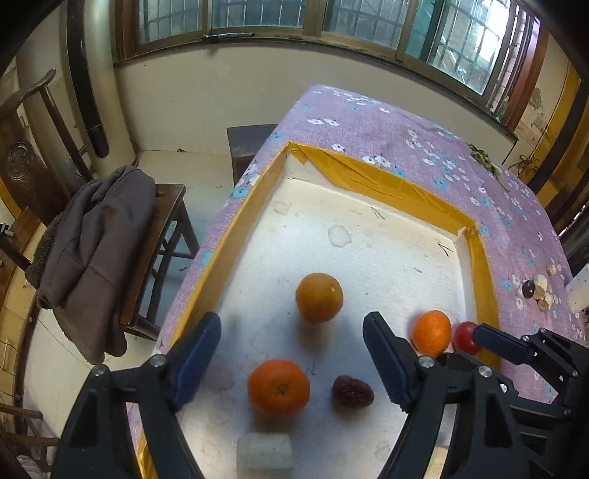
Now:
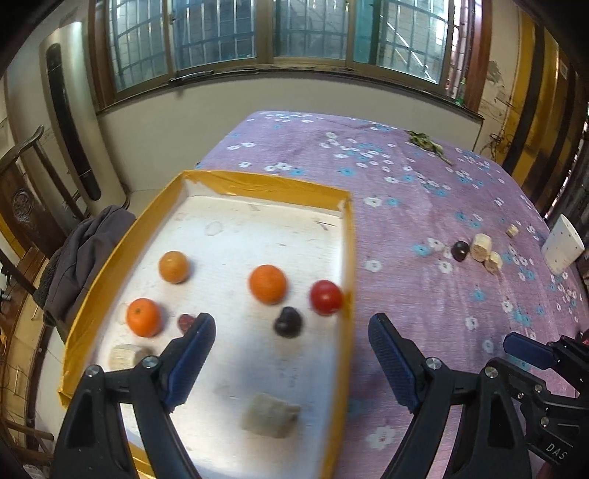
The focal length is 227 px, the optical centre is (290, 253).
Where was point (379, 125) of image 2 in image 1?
[445, 131]
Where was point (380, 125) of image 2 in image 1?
[445, 131]
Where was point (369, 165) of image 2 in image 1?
[454, 179]
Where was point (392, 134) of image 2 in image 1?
[457, 144]
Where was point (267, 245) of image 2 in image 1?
[405, 270]
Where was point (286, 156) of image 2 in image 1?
[382, 149]
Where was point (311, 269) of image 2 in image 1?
[447, 303]
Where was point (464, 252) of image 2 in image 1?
[532, 292]
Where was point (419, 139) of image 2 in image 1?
[481, 156]
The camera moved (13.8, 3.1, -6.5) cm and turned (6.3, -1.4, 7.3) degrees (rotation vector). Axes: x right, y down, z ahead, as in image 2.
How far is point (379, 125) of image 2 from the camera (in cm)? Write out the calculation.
Match in image 1: (445, 131)
Lens distortion: too large to triangulate
Depth by eye ≈ 55.5 cm
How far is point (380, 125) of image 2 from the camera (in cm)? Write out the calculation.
Match in image 1: (445, 131)
Lens distortion: too large to triangulate
Depth by eye ≈ 55.4 cm
